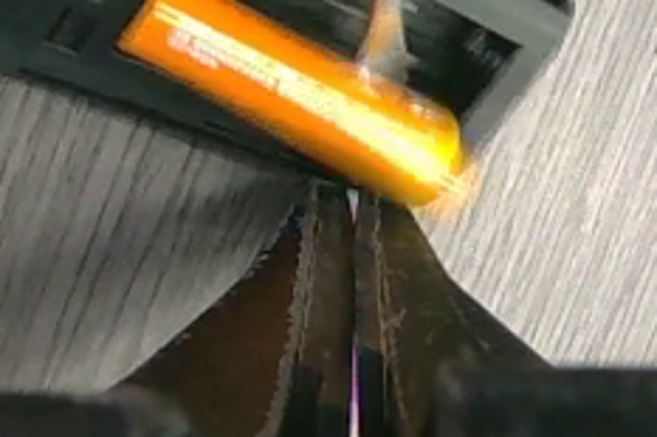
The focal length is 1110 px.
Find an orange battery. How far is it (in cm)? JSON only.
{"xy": [342, 117], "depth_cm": 12.0}
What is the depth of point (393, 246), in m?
0.113
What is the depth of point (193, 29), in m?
0.110
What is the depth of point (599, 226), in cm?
18.7
